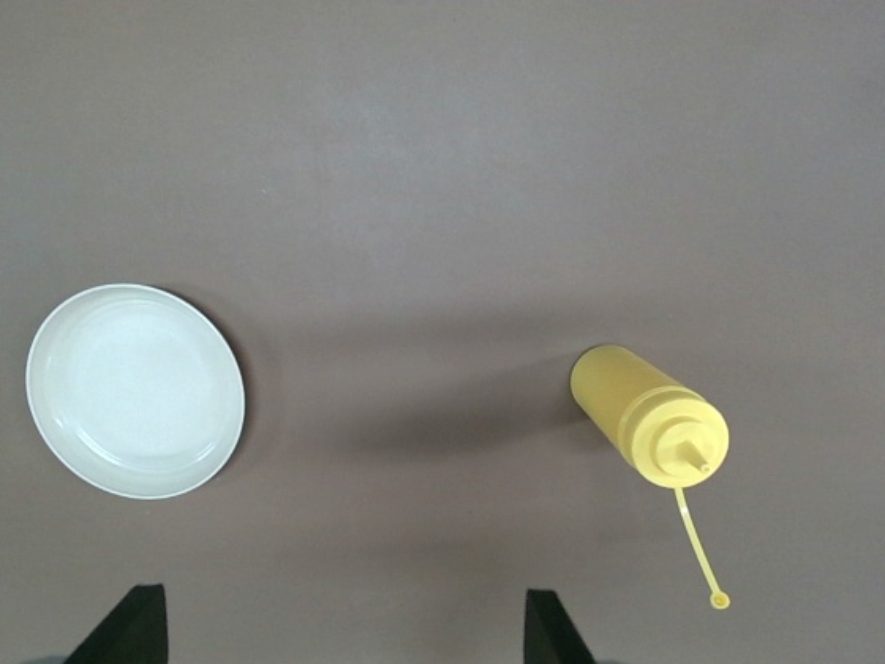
<question>Would swinging the camera left bring the cream-white plate at pixel <131, 375> closer to the middle of the image?</question>
<answer>yes</answer>
<question>Which way should the yellow squeeze bottle at pixel <666, 430> slide to get closer to the centre of the photo, right or left?</question>
<answer>left</answer>
<question>If you ran np.flipud on the photo, which side would the cream-white plate at pixel <131, 375> appear on, left or right?</question>
<answer>left</answer>
